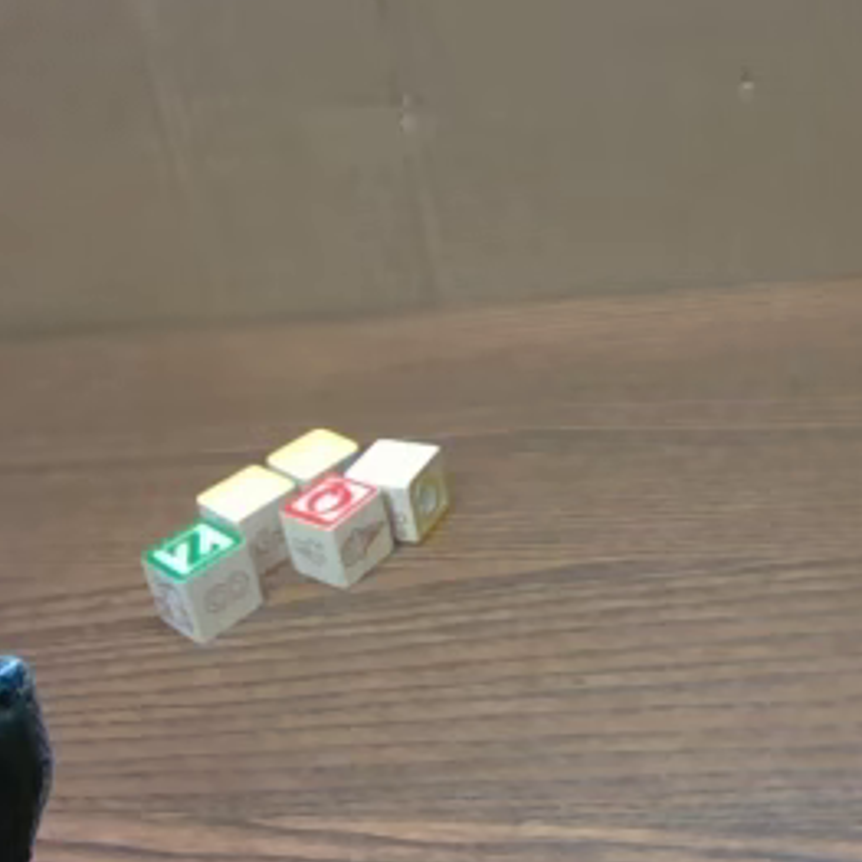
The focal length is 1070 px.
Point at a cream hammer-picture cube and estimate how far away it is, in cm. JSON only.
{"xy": [201, 565], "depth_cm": 39.2}
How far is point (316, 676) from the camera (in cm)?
37.2
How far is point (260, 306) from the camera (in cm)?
66.8
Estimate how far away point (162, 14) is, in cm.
59.4
